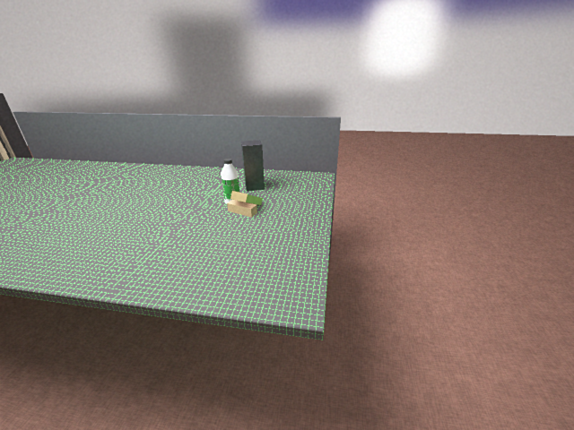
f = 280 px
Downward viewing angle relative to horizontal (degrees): 29
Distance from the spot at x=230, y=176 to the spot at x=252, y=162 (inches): 5.8
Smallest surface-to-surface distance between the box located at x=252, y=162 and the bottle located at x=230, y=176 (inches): 2.8
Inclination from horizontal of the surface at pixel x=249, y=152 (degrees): 90
